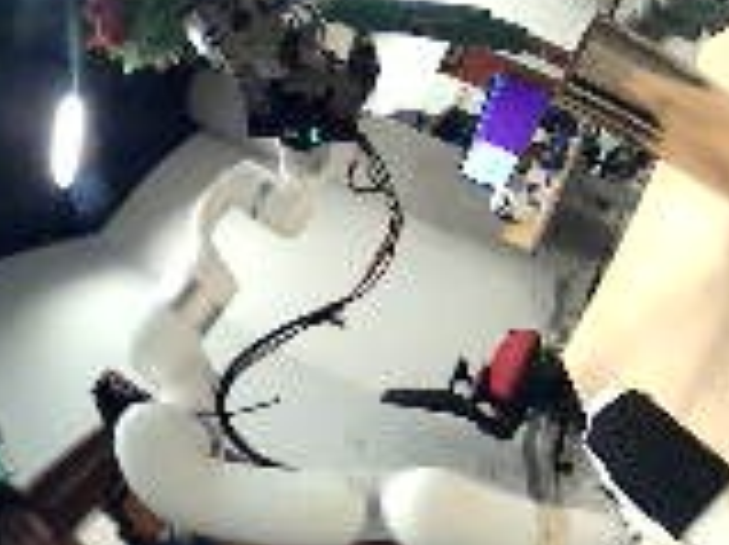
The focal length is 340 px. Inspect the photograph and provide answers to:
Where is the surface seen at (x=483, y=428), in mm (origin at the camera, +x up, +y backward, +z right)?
(-792, -1608, 553)

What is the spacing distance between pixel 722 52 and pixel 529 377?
65.30 inches

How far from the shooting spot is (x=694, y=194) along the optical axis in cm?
34.2

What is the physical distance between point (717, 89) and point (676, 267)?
26.1cm

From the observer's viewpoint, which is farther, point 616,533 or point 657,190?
point 657,190

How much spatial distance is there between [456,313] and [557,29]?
390.3 cm

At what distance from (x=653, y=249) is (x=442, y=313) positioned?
2265 mm

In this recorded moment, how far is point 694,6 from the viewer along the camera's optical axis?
1020 mm

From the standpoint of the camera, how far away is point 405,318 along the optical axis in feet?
8.61

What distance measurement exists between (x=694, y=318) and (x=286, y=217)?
604 mm

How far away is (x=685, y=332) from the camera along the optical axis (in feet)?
0.96

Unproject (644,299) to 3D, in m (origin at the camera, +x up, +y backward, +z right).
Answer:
(-0.048, -0.404, 0.401)

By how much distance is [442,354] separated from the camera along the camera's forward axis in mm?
2452

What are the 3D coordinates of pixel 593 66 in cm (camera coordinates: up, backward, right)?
(18.1, -22.5, 18.6)

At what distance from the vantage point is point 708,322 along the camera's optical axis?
259 millimetres

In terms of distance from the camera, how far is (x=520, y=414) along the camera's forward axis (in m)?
1.60

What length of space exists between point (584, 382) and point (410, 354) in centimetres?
199.2

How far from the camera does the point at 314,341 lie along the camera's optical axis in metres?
2.48

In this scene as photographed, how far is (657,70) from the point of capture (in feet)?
0.65
